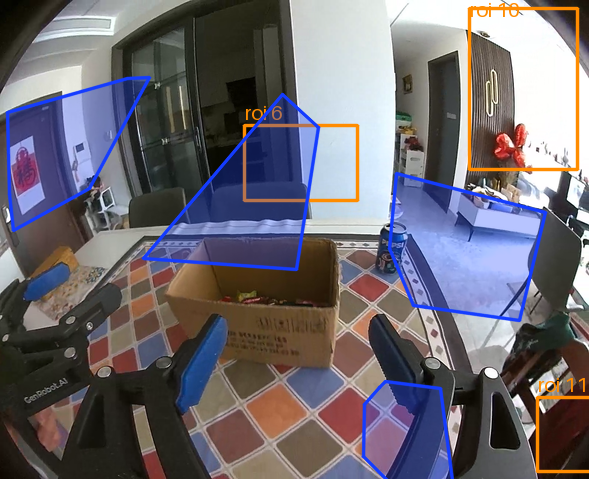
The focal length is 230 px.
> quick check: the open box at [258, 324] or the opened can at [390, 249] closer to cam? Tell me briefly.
Should be the open box.
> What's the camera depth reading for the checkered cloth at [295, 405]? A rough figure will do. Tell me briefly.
27 cm.
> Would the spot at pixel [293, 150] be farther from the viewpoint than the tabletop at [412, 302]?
Yes.
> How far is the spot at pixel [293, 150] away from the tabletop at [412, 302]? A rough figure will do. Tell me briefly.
It's about 118 cm.
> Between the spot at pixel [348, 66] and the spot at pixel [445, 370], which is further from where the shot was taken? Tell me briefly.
The spot at pixel [348, 66] sits farther back.
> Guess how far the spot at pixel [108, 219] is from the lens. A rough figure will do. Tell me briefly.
That's 158 cm.
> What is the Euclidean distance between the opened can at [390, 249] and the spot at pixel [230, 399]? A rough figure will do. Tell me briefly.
Approximately 42 cm.
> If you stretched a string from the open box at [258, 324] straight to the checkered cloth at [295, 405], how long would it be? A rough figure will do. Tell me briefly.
Approximately 14 cm.
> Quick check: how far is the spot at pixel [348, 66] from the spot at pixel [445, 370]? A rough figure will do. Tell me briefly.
Just about 147 cm.
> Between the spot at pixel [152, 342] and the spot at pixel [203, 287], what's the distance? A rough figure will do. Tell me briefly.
Somewhere around 17 cm.
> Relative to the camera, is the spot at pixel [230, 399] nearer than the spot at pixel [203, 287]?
Yes.
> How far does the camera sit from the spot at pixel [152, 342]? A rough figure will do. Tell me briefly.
About 37 cm from the camera.
